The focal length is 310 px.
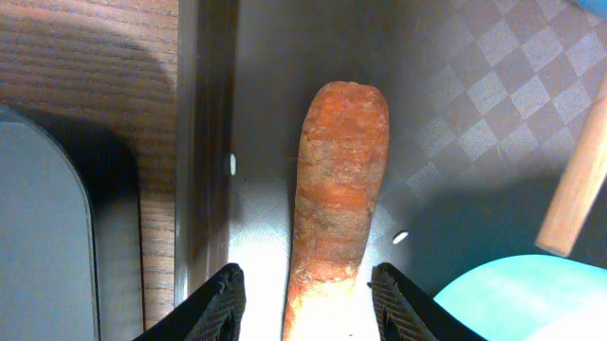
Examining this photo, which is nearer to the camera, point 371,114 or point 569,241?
point 371,114

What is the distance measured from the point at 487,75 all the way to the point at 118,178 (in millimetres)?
129

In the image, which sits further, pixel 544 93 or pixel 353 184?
pixel 544 93

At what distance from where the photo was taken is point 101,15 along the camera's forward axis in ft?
0.321

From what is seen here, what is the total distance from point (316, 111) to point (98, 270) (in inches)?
2.73

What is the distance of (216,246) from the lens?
0.113 metres

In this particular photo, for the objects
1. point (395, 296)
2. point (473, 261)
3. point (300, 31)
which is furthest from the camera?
point (473, 261)

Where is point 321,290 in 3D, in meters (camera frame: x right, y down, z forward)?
(0.005, 0.038, 0.099)

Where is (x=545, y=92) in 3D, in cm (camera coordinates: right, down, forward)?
(9.1, -3.0, 11.5)

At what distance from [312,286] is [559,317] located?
0.069 meters

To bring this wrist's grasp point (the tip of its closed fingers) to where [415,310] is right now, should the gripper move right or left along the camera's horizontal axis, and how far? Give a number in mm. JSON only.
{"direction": "right", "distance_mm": 24}

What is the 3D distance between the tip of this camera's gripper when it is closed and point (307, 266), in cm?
0.4

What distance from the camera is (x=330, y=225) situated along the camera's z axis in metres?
0.091

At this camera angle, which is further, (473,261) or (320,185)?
(473,261)

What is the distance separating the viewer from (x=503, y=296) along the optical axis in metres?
0.102

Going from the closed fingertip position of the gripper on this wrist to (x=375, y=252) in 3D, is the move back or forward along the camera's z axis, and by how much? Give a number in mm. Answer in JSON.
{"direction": "forward", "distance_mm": 27}

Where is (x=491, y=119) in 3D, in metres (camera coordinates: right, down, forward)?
(0.070, -0.019, 0.116)

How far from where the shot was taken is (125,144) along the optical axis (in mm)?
106

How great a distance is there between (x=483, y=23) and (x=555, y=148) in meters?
0.058

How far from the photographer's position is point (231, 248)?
0.117m

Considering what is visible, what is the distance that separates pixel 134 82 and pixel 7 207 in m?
0.058

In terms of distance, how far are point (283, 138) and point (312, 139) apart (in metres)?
0.023

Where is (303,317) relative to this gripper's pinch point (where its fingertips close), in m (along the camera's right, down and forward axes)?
(0.000, 0.016, 0.009)

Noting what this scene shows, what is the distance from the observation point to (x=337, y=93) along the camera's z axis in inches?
3.43

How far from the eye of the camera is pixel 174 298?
0.114m

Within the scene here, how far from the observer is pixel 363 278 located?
4.91 inches

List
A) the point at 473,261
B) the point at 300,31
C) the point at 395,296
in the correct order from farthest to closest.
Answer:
the point at 473,261
the point at 300,31
the point at 395,296
